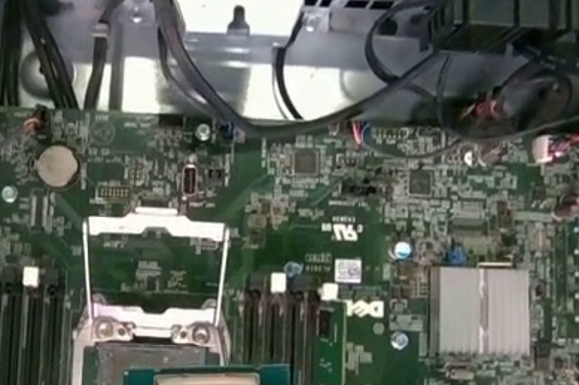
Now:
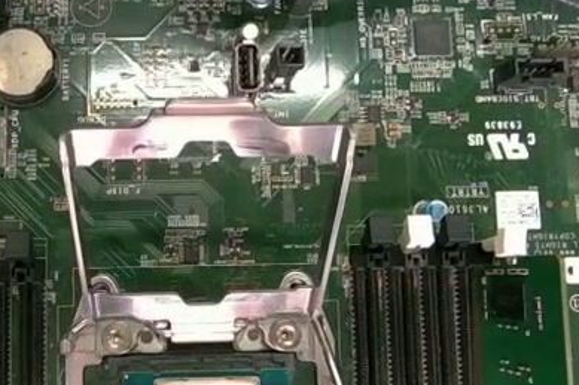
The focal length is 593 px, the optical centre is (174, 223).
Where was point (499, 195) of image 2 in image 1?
[337, 261]
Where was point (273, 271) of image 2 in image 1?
[198, 298]
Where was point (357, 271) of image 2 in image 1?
[246, 301]
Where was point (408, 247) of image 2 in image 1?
[272, 291]
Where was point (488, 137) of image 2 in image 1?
[334, 226]
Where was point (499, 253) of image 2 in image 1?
[322, 298]
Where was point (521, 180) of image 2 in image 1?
[351, 253]
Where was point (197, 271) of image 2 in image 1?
[153, 295]
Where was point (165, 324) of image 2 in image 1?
[132, 325]
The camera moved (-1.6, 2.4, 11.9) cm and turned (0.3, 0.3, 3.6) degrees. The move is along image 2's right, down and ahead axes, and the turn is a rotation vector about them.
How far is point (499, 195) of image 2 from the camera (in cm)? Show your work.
In image 1: (337, 261)
Lens distortion: small
Without the rotation = (337, 261) rotated by (-0.3, -0.3, -3.6) degrees = (336, 254)
Disparity in x = 336 - 499 = -163 px
Pixels from centre = 336 - 174 = 162 px
Depth = (focal length × move right - pixels from centre × move ahead) / disparity = (593 × (-1.6) - 162 × 11.9) / (-163) = (-948.8 - 1927.8) / (-163) = -2876.6 / (-163) = 17.6 cm
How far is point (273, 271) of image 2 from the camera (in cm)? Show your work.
In image 1: (198, 298)
Lens distortion: small
Without the rotation = (198, 298) rotated by (-0.3, -0.3, -3.6) degrees = (200, 300)
Disparity in x = 200 - 273 = -73 px
Pixels from centre = 200 - 174 = 26 px
Depth = (focal length × move right - pixels from centre × move ahead) / disparity = (593 × (-1.6) - 26 × 11.9) / (-73) = (-948.8 - 309.4) / (-73) = -1258.2 / (-73) = 17.2 cm
